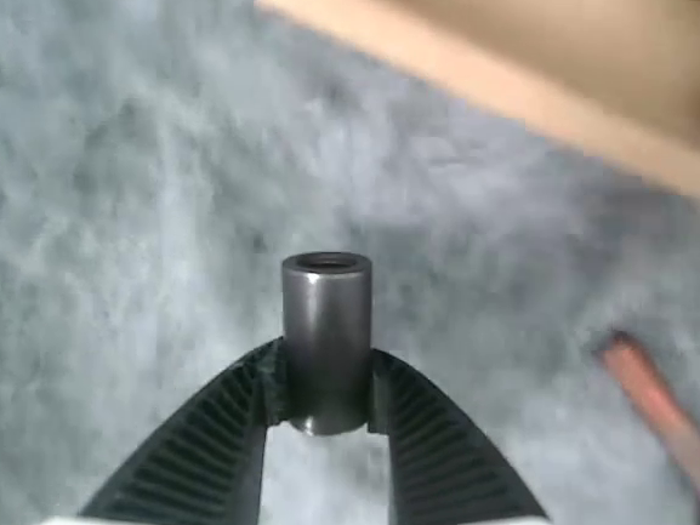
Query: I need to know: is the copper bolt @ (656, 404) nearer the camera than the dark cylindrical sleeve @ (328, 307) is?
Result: no
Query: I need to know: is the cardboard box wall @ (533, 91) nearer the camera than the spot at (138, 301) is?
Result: yes
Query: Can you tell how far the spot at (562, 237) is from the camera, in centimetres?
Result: 13.8 cm
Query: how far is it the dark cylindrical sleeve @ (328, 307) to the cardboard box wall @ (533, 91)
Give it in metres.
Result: 0.054 m
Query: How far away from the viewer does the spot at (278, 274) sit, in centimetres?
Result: 14.2 cm
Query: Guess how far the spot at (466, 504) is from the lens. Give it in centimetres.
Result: 8.3 cm
